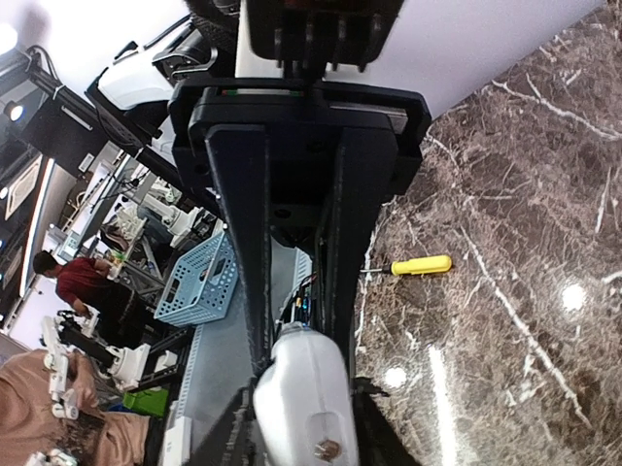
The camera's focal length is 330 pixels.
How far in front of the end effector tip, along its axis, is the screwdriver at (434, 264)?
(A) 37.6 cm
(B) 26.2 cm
B
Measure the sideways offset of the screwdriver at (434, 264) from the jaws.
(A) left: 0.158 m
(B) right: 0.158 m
B
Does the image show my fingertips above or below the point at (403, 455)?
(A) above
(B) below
A
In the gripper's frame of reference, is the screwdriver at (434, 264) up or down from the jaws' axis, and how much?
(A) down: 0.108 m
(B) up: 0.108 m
A
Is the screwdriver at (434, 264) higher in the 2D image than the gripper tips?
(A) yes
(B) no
A
